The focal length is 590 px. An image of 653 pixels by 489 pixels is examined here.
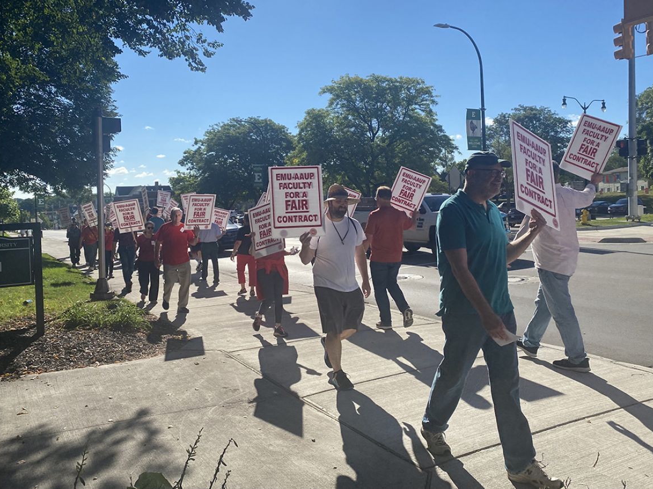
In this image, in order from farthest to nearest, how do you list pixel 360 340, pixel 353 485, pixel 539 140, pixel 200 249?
pixel 200 249 > pixel 360 340 > pixel 539 140 > pixel 353 485

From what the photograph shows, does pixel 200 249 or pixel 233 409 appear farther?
pixel 200 249

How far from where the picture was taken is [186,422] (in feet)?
14.3

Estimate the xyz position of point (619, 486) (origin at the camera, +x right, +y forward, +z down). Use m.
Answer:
(1.63, 3.27, 1.35)

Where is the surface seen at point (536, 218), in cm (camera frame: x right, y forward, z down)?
(132, 370, -16)

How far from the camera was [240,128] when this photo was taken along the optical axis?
234 feet

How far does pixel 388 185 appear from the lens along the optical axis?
55.7m

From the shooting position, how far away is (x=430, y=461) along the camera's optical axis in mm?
3649

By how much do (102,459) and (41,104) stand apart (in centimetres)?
2844

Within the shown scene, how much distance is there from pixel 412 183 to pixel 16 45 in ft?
34.3

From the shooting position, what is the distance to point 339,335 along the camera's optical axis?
518 centimetres

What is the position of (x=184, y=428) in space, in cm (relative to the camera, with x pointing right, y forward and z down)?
(-103, 423, 134)

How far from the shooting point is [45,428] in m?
4.25

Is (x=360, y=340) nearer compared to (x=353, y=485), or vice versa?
(x=353, y=485)

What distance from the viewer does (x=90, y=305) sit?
8.50 meters

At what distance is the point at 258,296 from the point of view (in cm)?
798

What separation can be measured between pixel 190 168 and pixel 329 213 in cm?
7229

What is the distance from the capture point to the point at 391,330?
7.60 metres

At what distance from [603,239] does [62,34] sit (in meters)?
18.7

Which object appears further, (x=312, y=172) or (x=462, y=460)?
(x=312, y=172)

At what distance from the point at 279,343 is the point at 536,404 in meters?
3.35

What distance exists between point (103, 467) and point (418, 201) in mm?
7107

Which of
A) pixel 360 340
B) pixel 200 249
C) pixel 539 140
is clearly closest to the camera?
pixel 539 140
